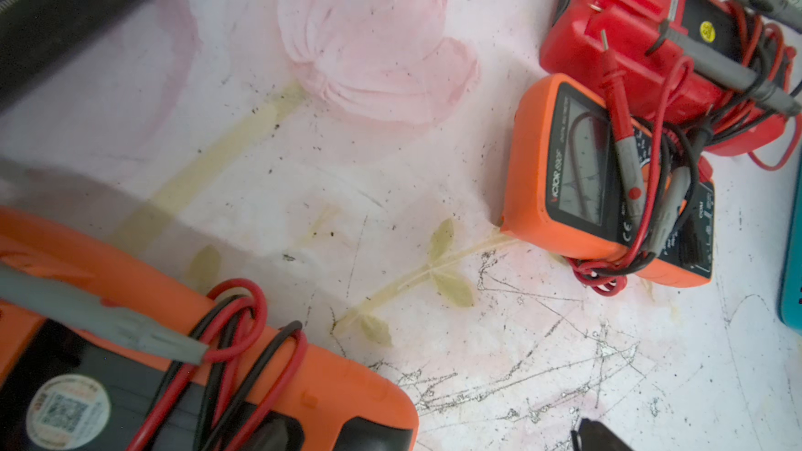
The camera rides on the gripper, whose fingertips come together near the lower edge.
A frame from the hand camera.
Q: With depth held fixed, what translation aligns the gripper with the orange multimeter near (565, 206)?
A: Move the gripper 6.5 cm to the right and 4.4 cm up.
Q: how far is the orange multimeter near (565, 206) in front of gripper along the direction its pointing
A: The orange multimeter near (565, 206): 8.7 cm.
